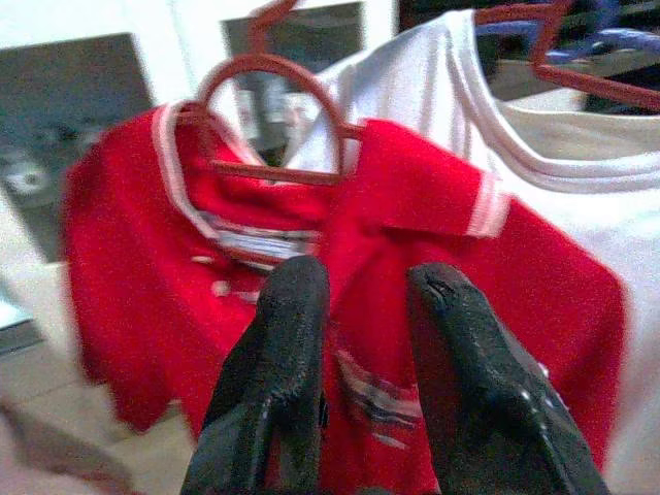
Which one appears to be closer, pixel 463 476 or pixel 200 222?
pixel 463 476

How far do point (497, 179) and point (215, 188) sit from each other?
0.561 ft

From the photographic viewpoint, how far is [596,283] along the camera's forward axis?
0.18 meters

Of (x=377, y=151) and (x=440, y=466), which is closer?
(x=440, y=466)

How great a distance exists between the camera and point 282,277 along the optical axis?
83mm

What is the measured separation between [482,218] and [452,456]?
12.2cm

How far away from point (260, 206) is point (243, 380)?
0.20 meters

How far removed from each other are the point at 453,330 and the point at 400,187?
0.411 ft

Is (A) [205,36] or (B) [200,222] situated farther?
(A) [205,36]

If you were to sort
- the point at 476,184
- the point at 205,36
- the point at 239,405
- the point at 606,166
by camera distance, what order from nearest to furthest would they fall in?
the point at 239,405 → the point at 476,184 → the point at 606,166 → the point at 205,36

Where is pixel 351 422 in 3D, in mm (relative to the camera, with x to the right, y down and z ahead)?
(12, 116, 281)

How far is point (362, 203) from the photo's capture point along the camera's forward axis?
7.65 inches

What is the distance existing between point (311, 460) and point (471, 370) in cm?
2.8

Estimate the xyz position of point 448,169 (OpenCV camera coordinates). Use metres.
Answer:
(0.049, -0.033, 0.179)

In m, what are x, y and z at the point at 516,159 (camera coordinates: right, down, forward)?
(0.110, -0.053, 0.252)

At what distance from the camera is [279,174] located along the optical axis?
241mm

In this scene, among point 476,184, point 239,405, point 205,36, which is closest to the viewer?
point 239,405

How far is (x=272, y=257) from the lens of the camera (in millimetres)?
253

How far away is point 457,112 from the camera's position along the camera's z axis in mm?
258

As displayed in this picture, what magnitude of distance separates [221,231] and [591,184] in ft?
0.75

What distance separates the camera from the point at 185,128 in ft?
0.86

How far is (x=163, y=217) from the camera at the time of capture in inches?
10.69

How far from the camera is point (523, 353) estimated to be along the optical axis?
2.62 inches
